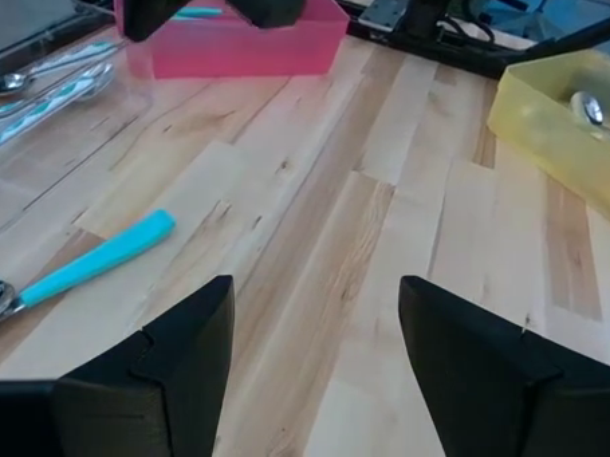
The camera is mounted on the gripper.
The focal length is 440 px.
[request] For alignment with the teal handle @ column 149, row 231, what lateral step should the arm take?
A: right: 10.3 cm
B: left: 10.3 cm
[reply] B
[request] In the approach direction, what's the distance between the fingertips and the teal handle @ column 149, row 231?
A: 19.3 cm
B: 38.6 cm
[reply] A
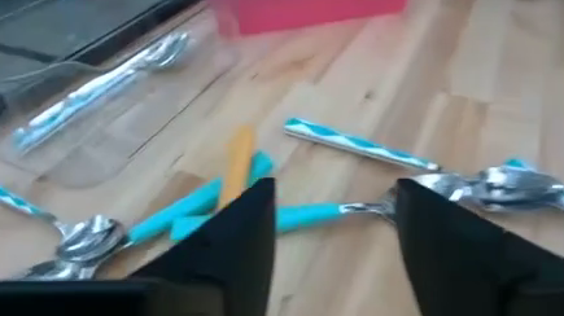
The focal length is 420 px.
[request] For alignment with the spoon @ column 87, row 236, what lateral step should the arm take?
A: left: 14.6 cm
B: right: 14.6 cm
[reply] A
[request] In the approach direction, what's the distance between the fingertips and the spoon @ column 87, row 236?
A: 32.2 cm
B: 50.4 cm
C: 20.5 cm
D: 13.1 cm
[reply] D
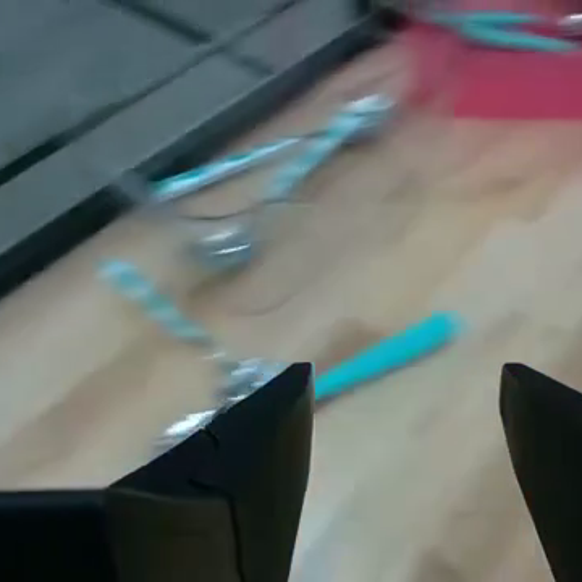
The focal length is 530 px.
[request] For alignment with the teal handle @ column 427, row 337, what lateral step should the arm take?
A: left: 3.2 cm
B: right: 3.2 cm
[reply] B
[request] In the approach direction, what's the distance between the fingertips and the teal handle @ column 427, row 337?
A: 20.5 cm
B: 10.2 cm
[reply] A
